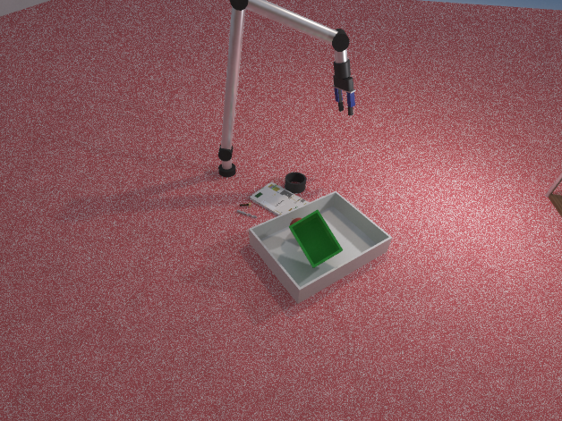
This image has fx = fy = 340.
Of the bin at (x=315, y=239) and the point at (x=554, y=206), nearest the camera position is the bin at (x=315, y=239).
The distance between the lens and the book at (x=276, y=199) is 140 centimetres.
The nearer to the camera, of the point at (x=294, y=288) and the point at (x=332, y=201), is the point at (x=294, y=288).
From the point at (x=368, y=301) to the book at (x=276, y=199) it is 55 centimetres.
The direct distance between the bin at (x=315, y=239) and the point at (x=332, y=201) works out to 27 centimetres.
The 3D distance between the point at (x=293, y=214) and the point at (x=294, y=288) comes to 33 centimetres.
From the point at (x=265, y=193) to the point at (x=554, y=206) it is 123 centimetres.
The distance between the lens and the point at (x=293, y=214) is 127 centimetres.
